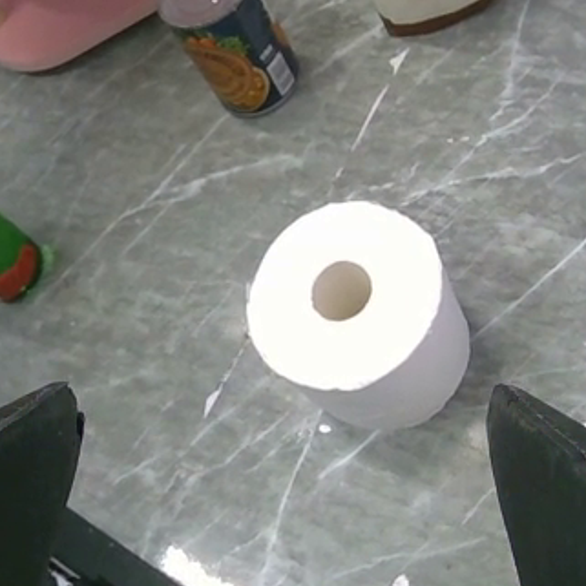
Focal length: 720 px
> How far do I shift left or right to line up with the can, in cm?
Left: 6.4 cm.
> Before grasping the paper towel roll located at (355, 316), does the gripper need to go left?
No.
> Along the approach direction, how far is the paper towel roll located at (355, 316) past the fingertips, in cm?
16.3 cm.
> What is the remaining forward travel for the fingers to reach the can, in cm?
40.4 cm.
